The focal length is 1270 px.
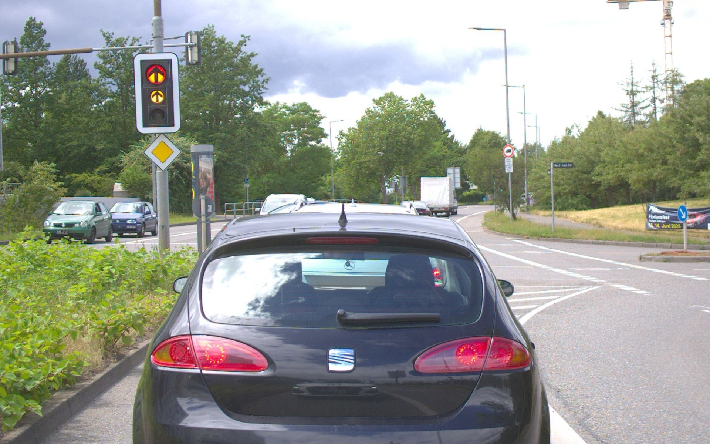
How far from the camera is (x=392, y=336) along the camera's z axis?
4845 millimetres

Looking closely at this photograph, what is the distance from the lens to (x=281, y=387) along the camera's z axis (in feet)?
16.1

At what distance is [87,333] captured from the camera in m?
11.0

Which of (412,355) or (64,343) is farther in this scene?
(64,343)

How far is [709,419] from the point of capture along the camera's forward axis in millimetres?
8948

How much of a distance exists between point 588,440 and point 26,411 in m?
3.55

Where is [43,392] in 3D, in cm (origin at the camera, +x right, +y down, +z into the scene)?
(-190, 107, 777)

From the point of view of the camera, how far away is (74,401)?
8757 millimetres

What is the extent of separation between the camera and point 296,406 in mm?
4756

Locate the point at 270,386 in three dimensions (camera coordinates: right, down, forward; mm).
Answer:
(-314, 643, 4843)

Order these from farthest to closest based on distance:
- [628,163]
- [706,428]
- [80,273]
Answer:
[628,163] > [80,273] > [706,428]

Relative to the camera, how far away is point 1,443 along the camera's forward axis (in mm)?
6878

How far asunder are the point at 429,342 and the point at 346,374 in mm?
381

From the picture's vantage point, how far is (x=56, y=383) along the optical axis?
7865 millimetres

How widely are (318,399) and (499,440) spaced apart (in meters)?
0.71

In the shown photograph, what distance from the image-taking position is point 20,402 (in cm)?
742

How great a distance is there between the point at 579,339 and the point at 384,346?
970 cm

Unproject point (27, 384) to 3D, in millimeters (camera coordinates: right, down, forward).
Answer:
(-2027, 1035, 7910)

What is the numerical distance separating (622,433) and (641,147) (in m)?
64.1

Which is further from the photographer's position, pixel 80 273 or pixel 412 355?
pixel 80 273

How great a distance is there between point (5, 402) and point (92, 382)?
8.03ft

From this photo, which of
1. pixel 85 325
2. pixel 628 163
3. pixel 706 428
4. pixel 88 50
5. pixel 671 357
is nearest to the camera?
pixel 706 428

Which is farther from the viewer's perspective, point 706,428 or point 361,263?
point 706,428
